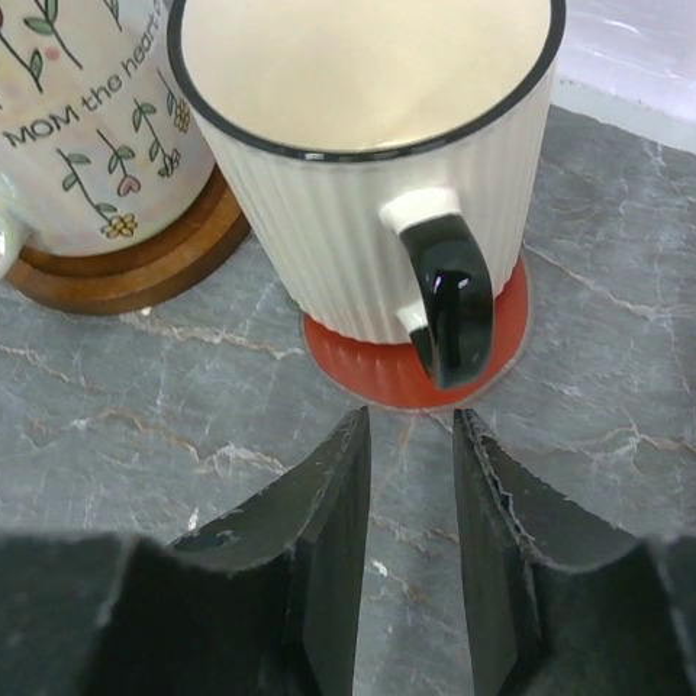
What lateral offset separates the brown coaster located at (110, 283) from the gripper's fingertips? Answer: Left: 10.4 cm
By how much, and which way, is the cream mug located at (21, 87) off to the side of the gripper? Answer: Left: 9.6 cm
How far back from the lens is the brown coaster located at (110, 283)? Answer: 21.5 cm
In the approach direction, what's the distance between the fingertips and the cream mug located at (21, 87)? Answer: 6.5 cm
